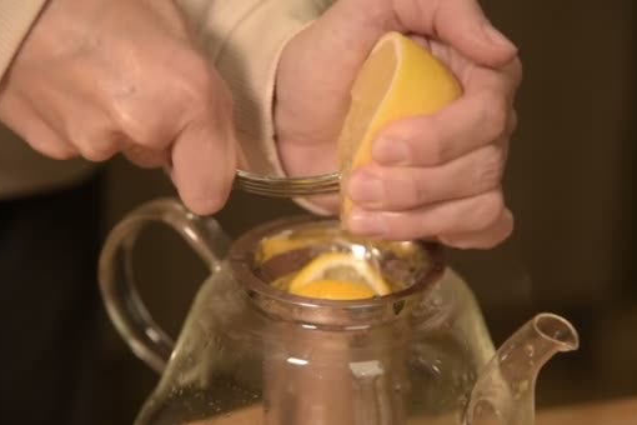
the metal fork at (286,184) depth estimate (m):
0.67
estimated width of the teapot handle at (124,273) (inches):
2
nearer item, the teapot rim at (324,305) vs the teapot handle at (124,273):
teapot rim
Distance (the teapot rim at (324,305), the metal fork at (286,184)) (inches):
3
